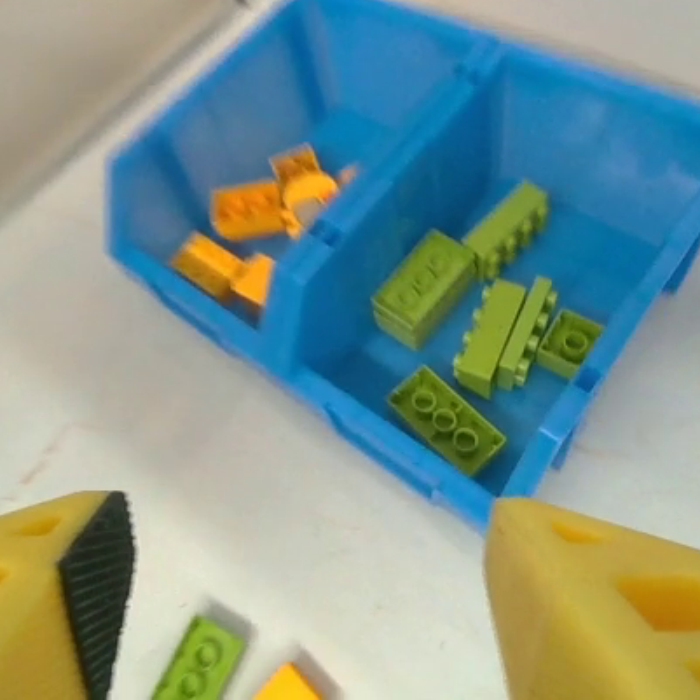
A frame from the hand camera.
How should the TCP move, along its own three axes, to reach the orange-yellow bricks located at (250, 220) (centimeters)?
The hand-frame displacement from the fingertips to the orange-yellow bricks located at (250, 220) is 3.8 cm to the left, 10.7 cm down and 38.1 cm forward.
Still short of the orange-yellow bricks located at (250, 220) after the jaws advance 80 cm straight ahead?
No
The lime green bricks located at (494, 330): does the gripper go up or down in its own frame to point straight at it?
For pointing at the lime green bricks located at (494, 330), the required vertical shift in the end effector's frame is down.
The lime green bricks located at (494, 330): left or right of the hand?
That's right.
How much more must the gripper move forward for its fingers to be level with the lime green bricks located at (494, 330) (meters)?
The lime green bricks located at (494, 330) is 0.274 m ahead.
